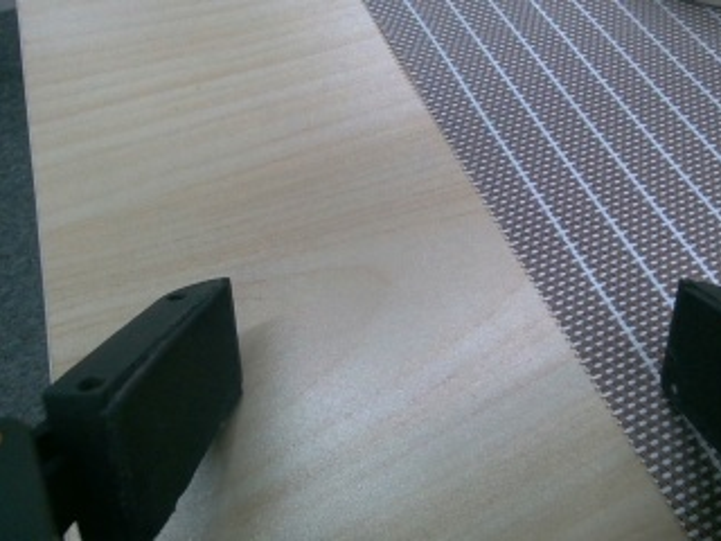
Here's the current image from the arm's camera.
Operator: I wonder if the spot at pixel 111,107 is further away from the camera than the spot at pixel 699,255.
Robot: Yes
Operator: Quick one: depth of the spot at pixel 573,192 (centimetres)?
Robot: 11.9 cm
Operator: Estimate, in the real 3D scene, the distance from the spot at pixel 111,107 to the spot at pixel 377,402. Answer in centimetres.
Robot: 11.3 cm
